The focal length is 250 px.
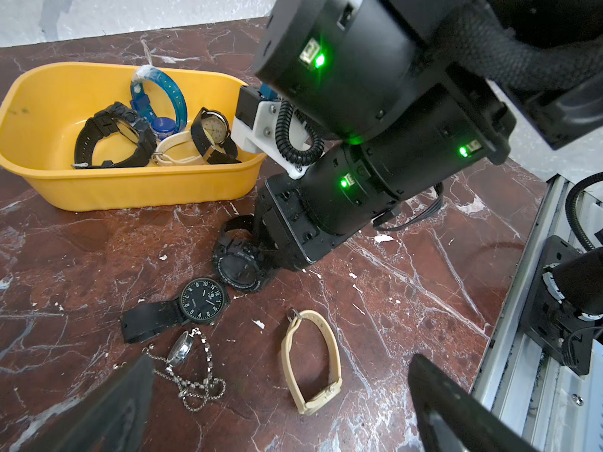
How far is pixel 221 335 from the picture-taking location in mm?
223

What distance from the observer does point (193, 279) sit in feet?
0.755

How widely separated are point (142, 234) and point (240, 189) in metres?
0.111

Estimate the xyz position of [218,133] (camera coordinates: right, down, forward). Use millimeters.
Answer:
(-115, -119, 340)

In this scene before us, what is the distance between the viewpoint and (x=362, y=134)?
12.2cm

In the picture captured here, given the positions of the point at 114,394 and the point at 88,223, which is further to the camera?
the point at 88,223

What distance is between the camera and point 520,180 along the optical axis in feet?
1.676

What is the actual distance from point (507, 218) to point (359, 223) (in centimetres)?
38.5

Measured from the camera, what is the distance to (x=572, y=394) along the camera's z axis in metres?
0.284

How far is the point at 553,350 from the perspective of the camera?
0.996ft

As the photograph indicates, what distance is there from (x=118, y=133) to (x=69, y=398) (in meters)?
0.270

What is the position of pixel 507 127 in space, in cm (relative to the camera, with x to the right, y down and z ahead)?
(10.5, -4.8, 13.8)

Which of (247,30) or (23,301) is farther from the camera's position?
(247,30)

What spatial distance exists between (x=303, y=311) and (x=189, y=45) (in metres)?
0.508

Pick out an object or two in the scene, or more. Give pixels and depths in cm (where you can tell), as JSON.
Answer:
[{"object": "chunky black watch", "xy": [236, 270], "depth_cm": 23.4}, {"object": "silver chain watch", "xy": [185, 347]}, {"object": "yellow storage box", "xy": [40, 184], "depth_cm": 19.6}, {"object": "cream watch", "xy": [310, 360], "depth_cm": 23.4}, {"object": "black analog watch", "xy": [204, 301], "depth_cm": 22.5}]

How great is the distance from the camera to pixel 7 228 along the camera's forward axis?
0.216 metres

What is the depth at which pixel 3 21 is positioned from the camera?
0.343m
